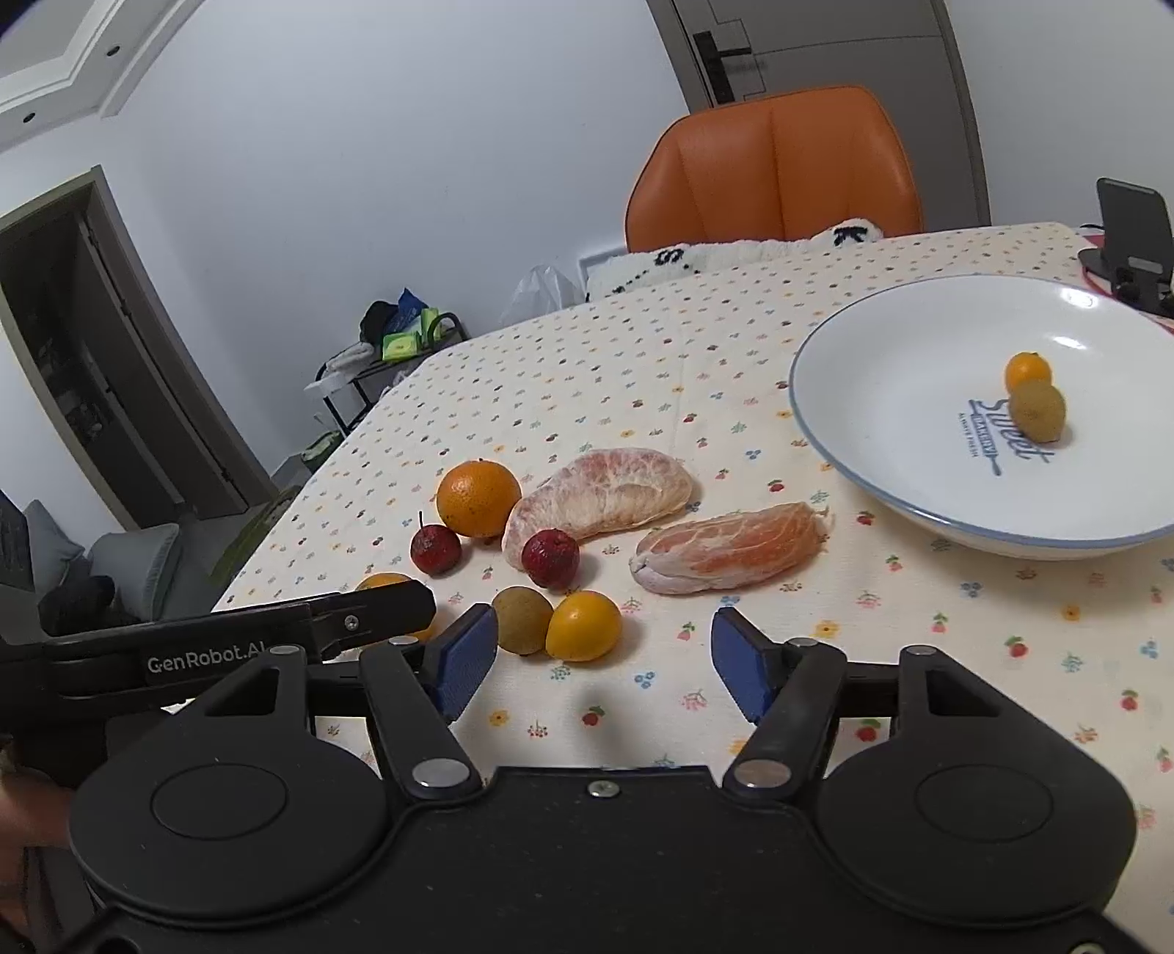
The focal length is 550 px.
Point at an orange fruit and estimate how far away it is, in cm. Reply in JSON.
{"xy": [478, 494], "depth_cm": 25.4}
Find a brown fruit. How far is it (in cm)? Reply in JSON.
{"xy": [1037, 409], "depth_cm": 16.9}
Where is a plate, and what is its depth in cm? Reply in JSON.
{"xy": [899, 392], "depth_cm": 23.5}
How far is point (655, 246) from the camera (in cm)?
80.1
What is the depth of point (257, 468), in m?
2.389
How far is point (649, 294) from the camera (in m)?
0.494
